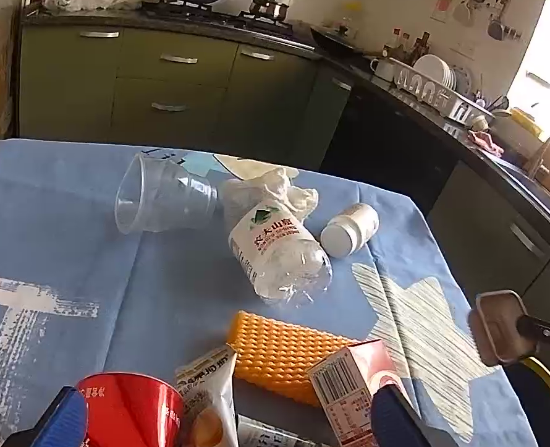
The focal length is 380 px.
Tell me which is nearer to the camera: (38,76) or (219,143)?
(38,76)

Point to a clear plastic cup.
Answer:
[158,193]

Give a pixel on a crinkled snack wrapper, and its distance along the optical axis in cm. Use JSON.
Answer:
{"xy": [205, 427], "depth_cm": 17.9}

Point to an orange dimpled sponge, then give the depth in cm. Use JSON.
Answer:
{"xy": [279, 357], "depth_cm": 26.0}

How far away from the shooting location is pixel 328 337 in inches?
11.63

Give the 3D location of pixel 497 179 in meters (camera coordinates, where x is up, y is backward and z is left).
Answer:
(0.143, -0.907, -0.604)

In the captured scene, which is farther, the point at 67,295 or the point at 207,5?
the point at 207,5

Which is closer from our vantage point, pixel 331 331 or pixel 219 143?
pixel 331 331

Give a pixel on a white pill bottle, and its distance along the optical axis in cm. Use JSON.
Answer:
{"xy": [347, 231], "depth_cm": 40.8}

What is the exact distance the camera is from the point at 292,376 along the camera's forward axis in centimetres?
25.6

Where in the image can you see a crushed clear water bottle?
(277, 252)

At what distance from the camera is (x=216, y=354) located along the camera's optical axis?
8.54 inches

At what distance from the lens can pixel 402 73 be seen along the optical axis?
1.53 m

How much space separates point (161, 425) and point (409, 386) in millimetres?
242

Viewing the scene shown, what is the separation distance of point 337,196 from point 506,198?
2.102 ft

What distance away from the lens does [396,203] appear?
0.57 metres

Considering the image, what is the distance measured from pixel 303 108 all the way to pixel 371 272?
1.46 metres

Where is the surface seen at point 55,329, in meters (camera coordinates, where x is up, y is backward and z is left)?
(-0.074, -0.239, 0.161)

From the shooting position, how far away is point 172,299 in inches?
11.89

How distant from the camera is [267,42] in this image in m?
1.51

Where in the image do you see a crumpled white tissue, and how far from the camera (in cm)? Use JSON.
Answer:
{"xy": [284, 187], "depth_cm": 39.6}

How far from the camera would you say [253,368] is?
247mm

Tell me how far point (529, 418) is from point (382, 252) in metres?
0.42
